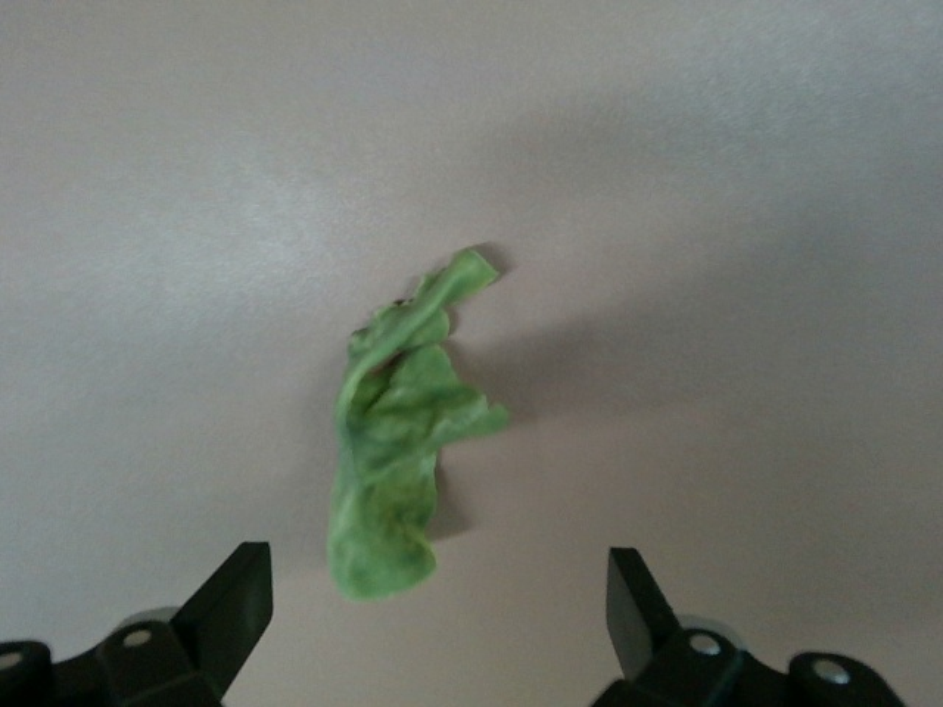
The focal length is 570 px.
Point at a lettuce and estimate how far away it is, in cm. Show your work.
Position in the image: (404, 404)
Endpoints: (411, 587), (428, 274)
Span in the image = √((428 - 411)² + (587 - 274)²) = 313 px
True span ≈ 11.8 cm
Depth = focal length × true span / span in the image = 570 × 11.8 / 313 = 21.5 cm
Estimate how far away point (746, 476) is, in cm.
24.3
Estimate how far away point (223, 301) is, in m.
0.22
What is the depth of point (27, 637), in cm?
26.5
